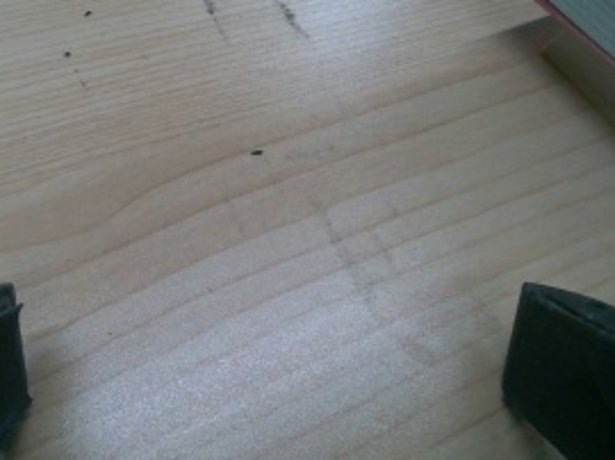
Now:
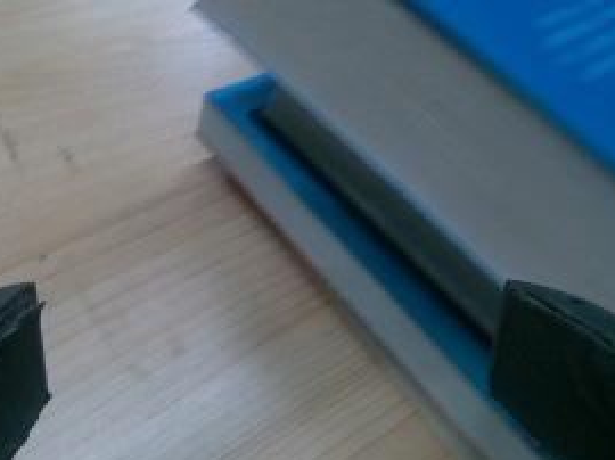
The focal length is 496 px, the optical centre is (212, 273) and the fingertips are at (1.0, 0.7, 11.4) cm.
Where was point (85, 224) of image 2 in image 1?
[321, 109]
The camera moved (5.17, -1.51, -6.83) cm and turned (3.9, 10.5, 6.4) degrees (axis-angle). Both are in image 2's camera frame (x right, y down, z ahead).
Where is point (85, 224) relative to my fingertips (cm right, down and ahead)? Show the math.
Same point in image 1: (321, 109)
Lens distortion: small
With the camera's turn undone = (321, 109) rotated by (-3.9, -10.5, -6.4) degrees = (211, 143)
Disparity in x = 211 − 85 = 126 px
Pixels from centre = 211 − 212 = -1 px
Depth = (focal length × move right − pixels from centre × move ahead) / disparity = (496 × 5.17 − (-1) × (-6.83)) / 126 = (2564.32 − 6.83) / 126 = 2557.49 / 126 = 20.3 cm
Right of the camera = (x − centre x) × depth / focal length = (85 − 212) × 20.3 / 496 = -5.2 cm
Down from the camera = (y − centre y) × depth / focal length = (224 − 273) × 20.3 / 496 = -2.0 cm
From the fingertips = (right, down, depth) − fingertips = (-5.2, -2.0, 20.3) − (1.0, 0.7, 11.4) = (-6.2, -2.7, 8.9) cm
Between the fingers? no
